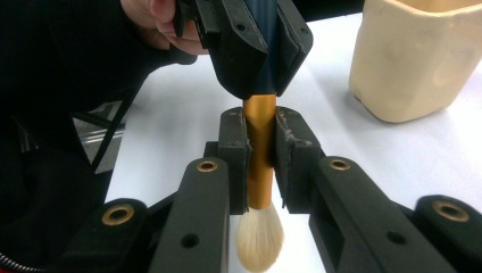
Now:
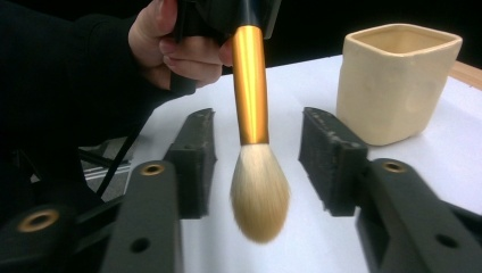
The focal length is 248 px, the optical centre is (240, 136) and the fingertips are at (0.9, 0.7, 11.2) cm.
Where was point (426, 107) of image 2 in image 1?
[458, 80]
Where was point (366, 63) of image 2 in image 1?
[391, 24]
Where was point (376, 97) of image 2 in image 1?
[399, 67]
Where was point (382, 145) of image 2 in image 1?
[399, 122]
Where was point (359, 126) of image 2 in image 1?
[375, 101]
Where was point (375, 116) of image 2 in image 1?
[395, 89]
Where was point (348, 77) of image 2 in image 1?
[367, 42]
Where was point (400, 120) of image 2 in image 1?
[424, 94]
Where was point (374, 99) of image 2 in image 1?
[396, 69]
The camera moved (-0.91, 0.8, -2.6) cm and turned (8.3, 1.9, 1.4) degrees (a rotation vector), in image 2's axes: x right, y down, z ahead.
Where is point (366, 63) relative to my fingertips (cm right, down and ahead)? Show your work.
Match in image 1: (391, 24)
Lens distortion: small
Without the rotation = (391, 24) rotated by (-8.3, -1.9, -1.4) degrees = (370, 63)
Disparity in x = 370 - 366 = 4 px, too small to triangulate
Depth by eye ~ 24.1 cm
Right of the camera = (x - centre x) * depth / focal length = (366 - 240) * 24.1 / 248 = 12.2 cm
Down from the camera = (y - centre y) * depth / focal length = (63 - 136) * 24.1 / 248 = -7.1 cm
From the fingertips = (right, down, depth) - fingertips = (12.2, -7.1, 24.1) - (0.9, 0.7, 11.2) = (11.3, -7.8, 12.9) cm
Is that point where the fingertips would close? no
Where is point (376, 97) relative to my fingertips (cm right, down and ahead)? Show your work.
Match in image 1: (399, 67)
Lens distortion: small
Without the rotation = (399, 67) rotated by (-8.3, -1.9, -1.4) degrees = (382, 102)
Disparity in x = 382 - 376 = 6 px, too small to triangulate
Depth by eye ~ 24.4 cm
Right of the camera = (x - centre x) * depth / focal length = (376 - 240) * 24.4 / 248 = 13.4 cm
Down from the camera = (y - centre y) * depth / focal length = (97 - 136) * 24.4 / 248 = -3.8 cm
From the fingertips = (right, down, depth) - fingertips = (13.4, -3.8, 24.4) - (0.9, 0.7, 11.2) = (12.5, -4.5, 13.2) cm
Is that point where the fingertips would close? no
